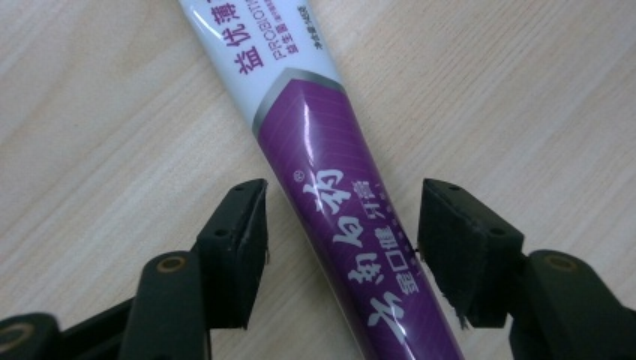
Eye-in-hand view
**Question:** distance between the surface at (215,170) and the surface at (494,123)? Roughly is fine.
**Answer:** About 11 cm.

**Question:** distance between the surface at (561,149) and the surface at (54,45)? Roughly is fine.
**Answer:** About 20 cm.

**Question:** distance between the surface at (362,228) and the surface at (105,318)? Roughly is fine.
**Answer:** About 7 cm.

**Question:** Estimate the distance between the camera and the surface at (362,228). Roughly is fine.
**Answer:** About 10 cm.

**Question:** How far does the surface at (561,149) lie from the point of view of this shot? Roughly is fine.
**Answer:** About 13 cm.

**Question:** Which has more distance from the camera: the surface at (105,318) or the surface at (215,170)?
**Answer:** The surface at (215,170).

